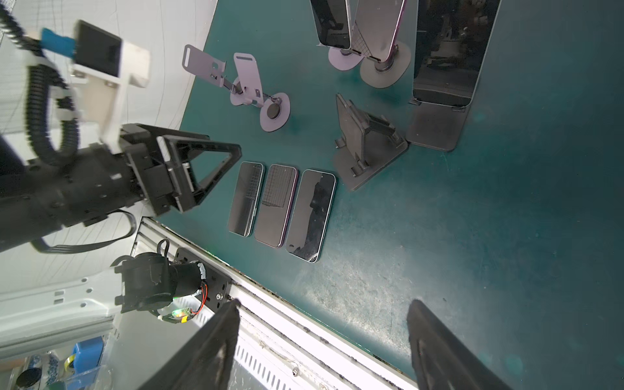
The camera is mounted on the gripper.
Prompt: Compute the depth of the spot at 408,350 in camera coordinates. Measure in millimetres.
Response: roughly 290 mm

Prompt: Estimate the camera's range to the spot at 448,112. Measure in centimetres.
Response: roughly 31.4 cm

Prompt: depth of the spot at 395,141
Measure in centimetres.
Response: roughly 33.2 cm

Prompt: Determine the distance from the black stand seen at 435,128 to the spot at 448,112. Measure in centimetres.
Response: roughly 2.6 cm

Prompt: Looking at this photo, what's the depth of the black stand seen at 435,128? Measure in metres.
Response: roughly 0.318 m

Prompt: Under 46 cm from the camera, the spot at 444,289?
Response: yes

